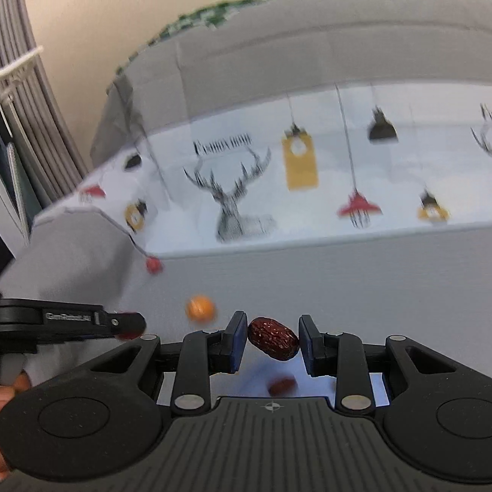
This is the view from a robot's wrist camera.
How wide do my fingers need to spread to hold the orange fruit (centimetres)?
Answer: 4.4 centimeters
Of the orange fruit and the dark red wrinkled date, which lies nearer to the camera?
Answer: the dark red wrinkled date
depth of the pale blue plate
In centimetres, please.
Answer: 29.6 centimeters
